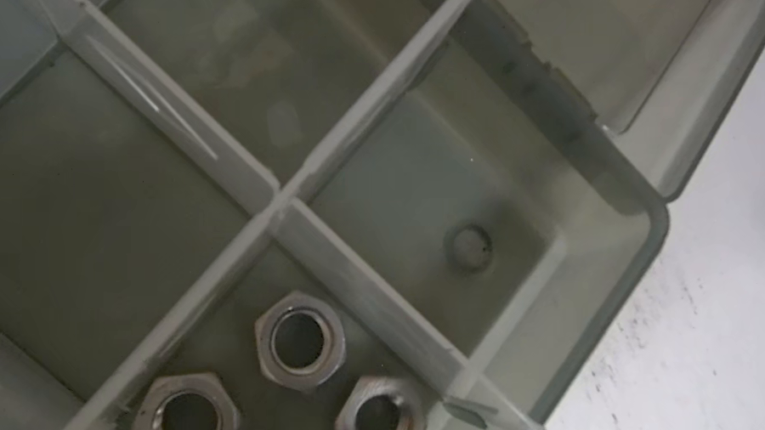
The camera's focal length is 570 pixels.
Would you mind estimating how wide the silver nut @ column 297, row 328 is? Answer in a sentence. I'd estimate 2.4 cm.
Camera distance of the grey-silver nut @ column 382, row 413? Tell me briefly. 16.6 cm, roughly.
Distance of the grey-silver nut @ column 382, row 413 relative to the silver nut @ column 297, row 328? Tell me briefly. Best guess: 3.4 cm.
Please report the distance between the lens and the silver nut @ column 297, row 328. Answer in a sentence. The camera is 16.1 cm from the silver nut @ column 297, row 328.
